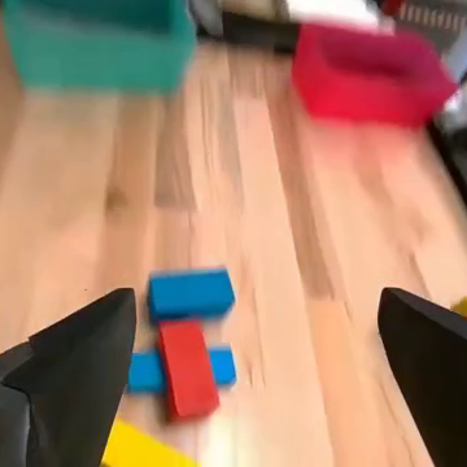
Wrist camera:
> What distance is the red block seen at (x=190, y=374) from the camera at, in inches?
It's 11.0 in away.
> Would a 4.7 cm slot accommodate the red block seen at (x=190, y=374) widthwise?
Yes
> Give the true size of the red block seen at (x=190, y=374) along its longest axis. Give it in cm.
My estimate is 6.3 cm.
